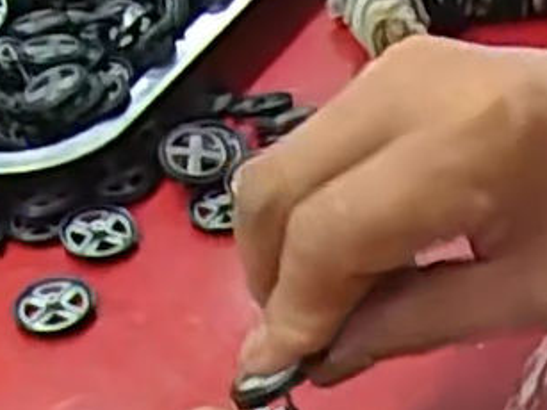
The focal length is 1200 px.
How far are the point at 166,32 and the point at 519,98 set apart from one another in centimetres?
24.0

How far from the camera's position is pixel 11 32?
501 mm

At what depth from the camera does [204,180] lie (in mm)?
457

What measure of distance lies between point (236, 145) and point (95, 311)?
3.64 inches

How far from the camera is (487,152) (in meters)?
0.275

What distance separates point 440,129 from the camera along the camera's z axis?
0.916ft

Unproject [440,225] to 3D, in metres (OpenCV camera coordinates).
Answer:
(0.039, 0.005, 0.281)

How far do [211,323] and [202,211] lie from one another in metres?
0.058

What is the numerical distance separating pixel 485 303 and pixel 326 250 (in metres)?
0.049

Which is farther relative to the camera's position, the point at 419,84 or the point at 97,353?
the point at 97,353

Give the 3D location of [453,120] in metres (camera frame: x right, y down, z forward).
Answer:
(0.042, -0.020, 0.279)

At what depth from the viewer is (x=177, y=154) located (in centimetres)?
45.9

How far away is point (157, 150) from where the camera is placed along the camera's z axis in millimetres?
465

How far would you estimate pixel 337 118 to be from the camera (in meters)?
0.296

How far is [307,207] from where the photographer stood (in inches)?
11.28

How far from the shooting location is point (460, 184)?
27.6 cm

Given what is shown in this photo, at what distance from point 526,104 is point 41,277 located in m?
0.213

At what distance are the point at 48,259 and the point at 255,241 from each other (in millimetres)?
159

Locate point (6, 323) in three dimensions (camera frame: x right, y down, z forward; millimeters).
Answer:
(-91, 40, 414)
